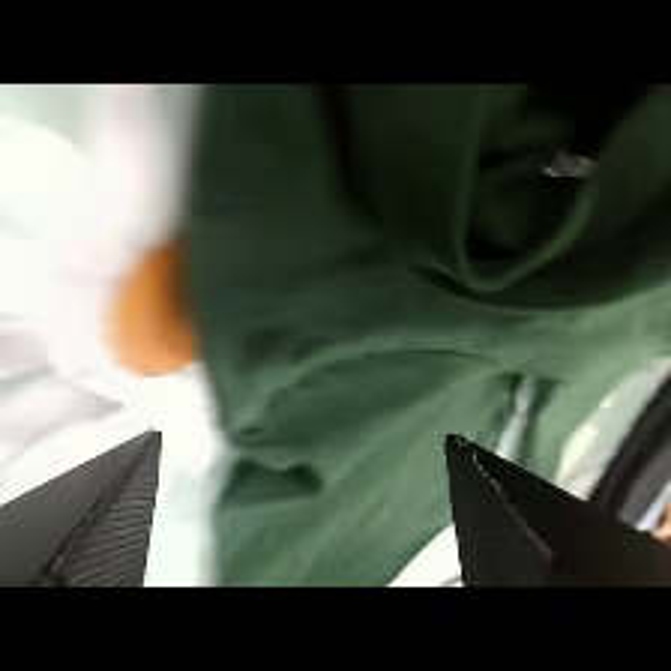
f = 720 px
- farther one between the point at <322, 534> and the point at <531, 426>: point at <531, 426>
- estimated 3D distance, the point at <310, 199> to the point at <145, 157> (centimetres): 5.1
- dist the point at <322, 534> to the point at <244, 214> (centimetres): 16.0
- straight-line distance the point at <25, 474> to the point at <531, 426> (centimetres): 33.0
